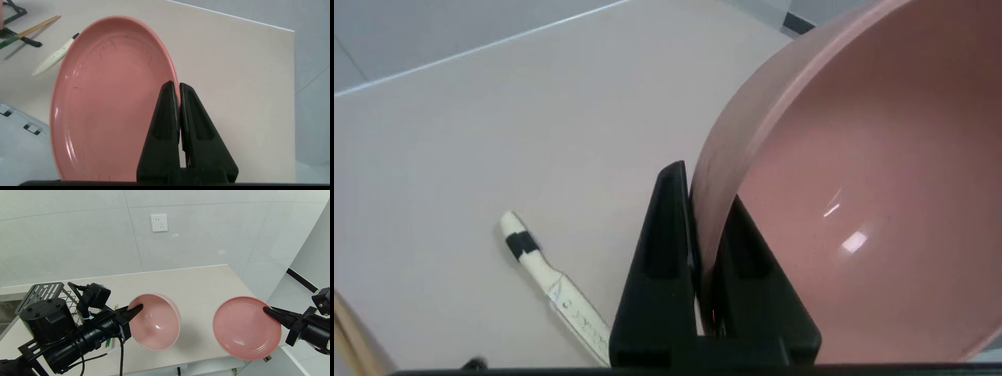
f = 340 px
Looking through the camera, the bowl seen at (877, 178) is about 14.7 cm away.
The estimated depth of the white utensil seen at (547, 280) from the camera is 31.0 cm.
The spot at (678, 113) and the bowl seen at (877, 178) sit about 38.2 cm from each other.
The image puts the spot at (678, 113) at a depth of 50.6 cm.
